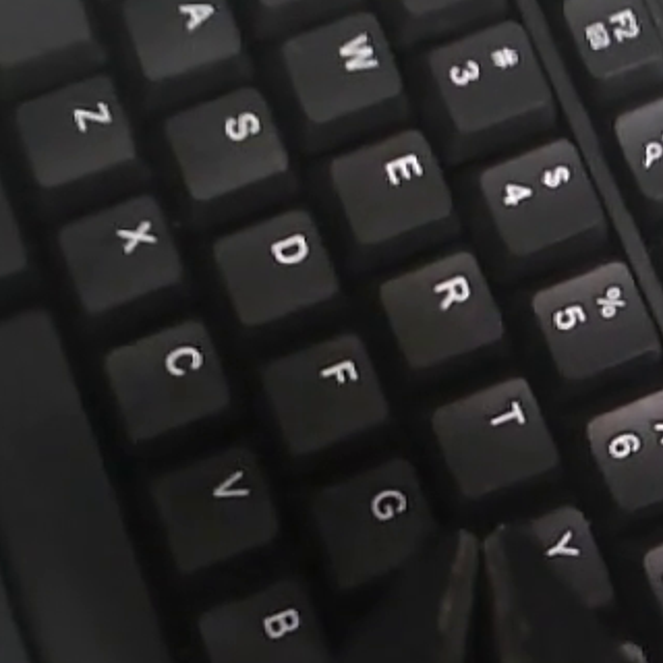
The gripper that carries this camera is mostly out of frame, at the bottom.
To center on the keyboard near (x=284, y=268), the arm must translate left.
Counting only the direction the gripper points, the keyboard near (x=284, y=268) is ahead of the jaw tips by 3 cm.
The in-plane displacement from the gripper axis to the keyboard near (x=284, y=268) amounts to 3 cm left and 4 cm up.
